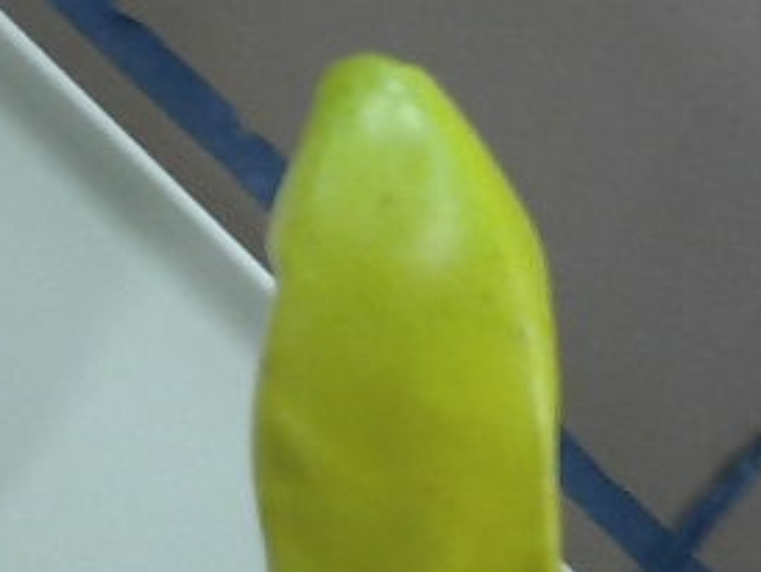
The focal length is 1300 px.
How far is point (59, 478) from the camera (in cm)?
24.5
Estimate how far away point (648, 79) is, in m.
0.282
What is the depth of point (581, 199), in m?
0.279
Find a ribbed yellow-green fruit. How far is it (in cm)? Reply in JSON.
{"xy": [411, 512], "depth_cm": 14.1}
